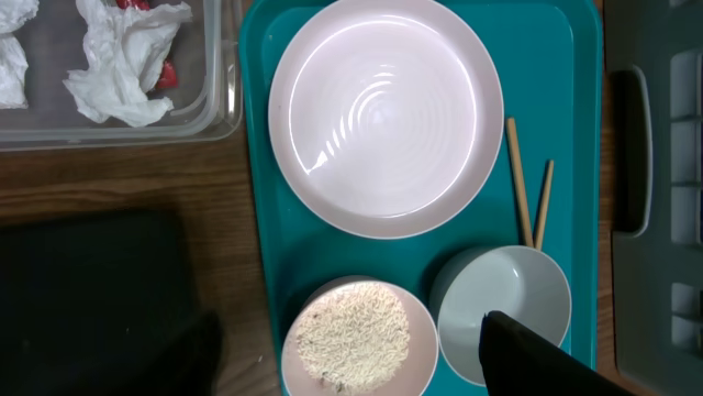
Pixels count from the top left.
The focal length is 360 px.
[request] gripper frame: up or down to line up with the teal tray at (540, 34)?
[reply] Go up.
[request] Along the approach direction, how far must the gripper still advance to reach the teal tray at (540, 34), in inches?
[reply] About 10.7 inches along the axis.
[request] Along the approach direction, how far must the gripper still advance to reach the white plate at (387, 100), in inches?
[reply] About 8.7 inches along the axis.
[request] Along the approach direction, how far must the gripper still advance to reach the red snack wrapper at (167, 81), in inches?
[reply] About 7.3 inches along the axis.
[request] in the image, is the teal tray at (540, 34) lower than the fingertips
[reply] No.
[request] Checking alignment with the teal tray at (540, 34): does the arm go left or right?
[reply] For the teal tray at (540, 34), it's right.
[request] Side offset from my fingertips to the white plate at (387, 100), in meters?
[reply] 0.028 meters right.
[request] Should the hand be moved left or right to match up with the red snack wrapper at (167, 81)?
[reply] The red snack wrapper at (167, 81)? left.
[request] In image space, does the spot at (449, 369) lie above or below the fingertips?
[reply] In the image, the spot at (449, 369) is below the fingertips.
